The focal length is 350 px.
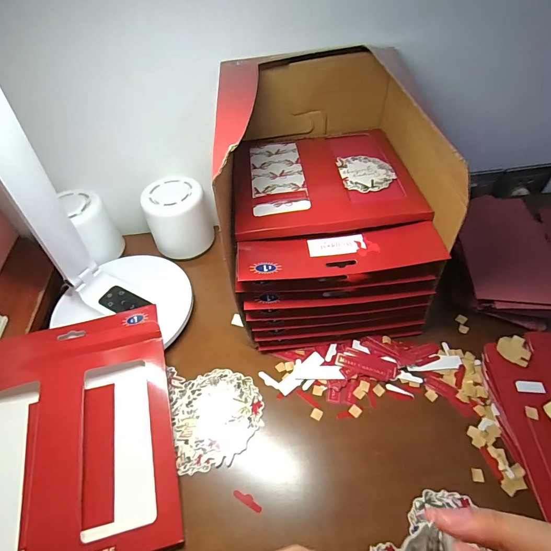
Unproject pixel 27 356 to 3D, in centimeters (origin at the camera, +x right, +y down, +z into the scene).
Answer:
(-28.1, 9.1, 39.8)

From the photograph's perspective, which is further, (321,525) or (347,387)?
(347,387)

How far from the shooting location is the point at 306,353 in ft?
1.33

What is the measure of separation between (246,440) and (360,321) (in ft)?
0.58

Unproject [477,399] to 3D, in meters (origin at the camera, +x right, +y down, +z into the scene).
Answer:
(0.207, 0.127, 0.362)

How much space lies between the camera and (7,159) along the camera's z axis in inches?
11.73

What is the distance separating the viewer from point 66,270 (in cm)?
40.0

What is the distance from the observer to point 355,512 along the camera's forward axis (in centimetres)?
31.0

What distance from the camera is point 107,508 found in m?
0.30

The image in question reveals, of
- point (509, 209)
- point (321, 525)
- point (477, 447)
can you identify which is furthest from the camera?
point (509, 209)

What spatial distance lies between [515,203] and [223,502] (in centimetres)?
50.0

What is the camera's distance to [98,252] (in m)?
0.48

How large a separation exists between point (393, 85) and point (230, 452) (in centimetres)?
44.6

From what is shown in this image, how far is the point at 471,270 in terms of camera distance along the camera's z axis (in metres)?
0.41

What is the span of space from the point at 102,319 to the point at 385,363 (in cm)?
32.9

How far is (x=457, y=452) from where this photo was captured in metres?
0.33

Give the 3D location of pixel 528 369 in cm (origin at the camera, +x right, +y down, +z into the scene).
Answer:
(25.8, 9.5, 35.8)

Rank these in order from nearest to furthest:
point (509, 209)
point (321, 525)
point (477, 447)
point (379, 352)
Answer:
point (321, 525), point (477, 447), point (379, 352), point (509, 209)

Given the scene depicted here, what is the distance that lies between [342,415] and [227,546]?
0.501 feet

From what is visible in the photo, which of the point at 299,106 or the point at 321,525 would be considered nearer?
the point at 321,525

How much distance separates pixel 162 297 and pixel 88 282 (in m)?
0.09

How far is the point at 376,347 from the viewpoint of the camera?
0.40 meters
